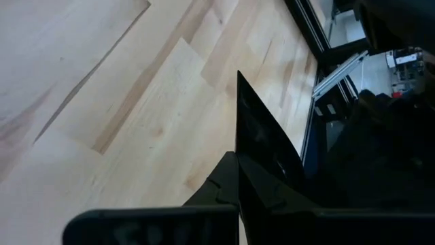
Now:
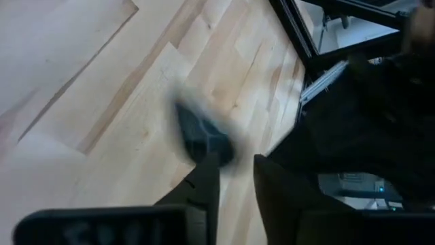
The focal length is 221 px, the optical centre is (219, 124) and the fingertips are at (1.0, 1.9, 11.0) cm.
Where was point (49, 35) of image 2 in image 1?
[61, 33]
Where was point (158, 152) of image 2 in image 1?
[173, 149]
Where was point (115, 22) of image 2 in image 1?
[127, 18]
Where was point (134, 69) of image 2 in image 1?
[147, 66]
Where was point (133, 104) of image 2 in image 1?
[147, 101]
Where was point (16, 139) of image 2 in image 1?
[33, 138]
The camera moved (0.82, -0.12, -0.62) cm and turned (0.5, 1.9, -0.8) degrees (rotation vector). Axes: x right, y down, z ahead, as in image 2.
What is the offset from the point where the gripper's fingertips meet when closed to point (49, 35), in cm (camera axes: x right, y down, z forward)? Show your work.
Match in image 1: (61, 33)
Lens distortion: small
With the camera's turn undone = (61, 33) rotated by (-0.5, -1.9, 0.8) degrees = (52, 31)
Parallax in y = 31 - 35 = -4 px, too small to triangulate
Depth ≈ 17.4 cm
Right of the camera ≈ -13.6 cm
Down from the camera ≈ -7.1 cm
From the fingertips = (right, down, depth) - fingertips = (-13.6, -7.1, 17.4) - (1.0, 1.9, 11.0) = (-14.6, -9.0, 6.4) cm
Is that point where the fingertips would close? no
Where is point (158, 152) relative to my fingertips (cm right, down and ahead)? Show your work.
Match in image 1: (173, 149)
Lens distortion: small
With the camera's turn undone = (173, 149) rotated by (-0.5, -1.9, 0.8) degrees = (165, 150)
Parallax in x = 165 - 158 = 7 px, too small to triangulate
Depth ≈ 23.6 cm
Right of the camera = (x - centre x) · depth / focal length = (158 - 219) · 23.6 / 221 = -6.5 cm
Down from the camera = (y - centre y) · depth / focal length = (152 - 124) · 23.6 / 221 = 3.0 cm
From the fingertips = (right, down, depth) - fingertips = (-6.5, 3.0, 23.6) - (1.0, 1.9, 11.0) = (-7.5, 1.1, 12.6) cm
Is that point where the fingertips would close? no
